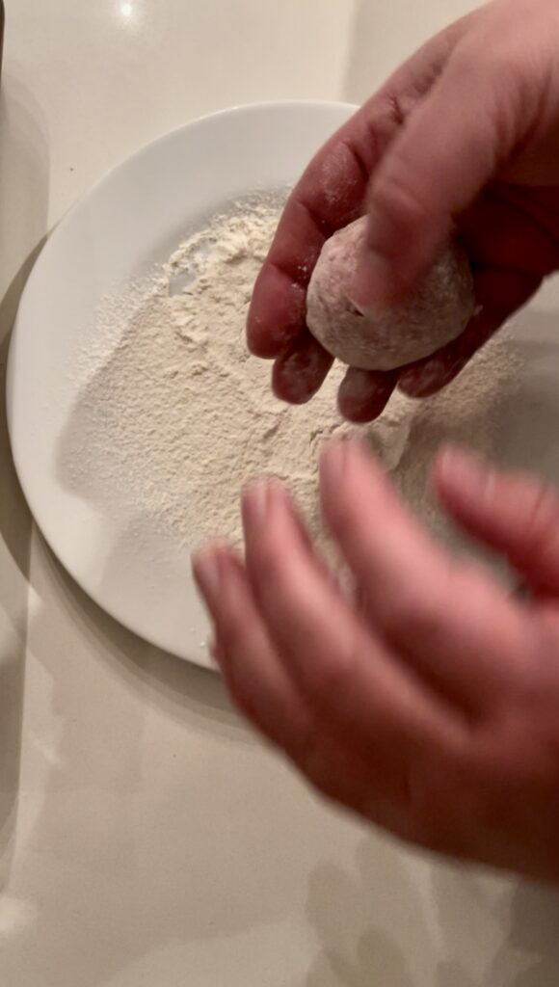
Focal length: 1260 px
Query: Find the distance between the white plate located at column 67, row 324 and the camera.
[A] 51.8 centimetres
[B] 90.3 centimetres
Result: [A]
